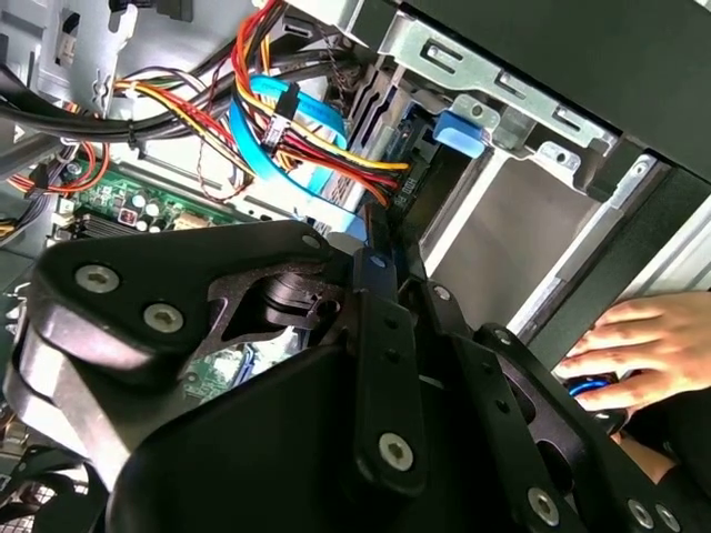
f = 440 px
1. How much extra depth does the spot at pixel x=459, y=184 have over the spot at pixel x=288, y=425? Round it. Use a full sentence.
Measured from the camera, the spot at pixel x=459, y=184 sits behind the spot at pixel x=288, y=425 by 9 centimeters.
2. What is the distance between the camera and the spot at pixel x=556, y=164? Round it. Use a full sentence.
The distance from the camera to the spot at pixel x=556, y=164 is 16 centimeters.
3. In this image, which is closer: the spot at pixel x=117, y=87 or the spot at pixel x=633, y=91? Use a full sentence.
In the depth comparison of the spot at pixel x=117, y=87 and the spot at pixel x=633, y=91, the closer one is the spot at pixel x=633, y=91.
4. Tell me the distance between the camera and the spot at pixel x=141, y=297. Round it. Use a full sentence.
The camera sees the spot at pixel x=141, y=297 at a depth of 7 centimeters.
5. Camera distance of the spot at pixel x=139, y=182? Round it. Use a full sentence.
The spot at pixel x=139, y=182 sits 29 centimeters from the camera.
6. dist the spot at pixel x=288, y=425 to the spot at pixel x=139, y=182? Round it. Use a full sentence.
The vector from the spot at pixel x=288, y=425 to the spot at pixel x=139, y=182 has a length of 27 centimeters.
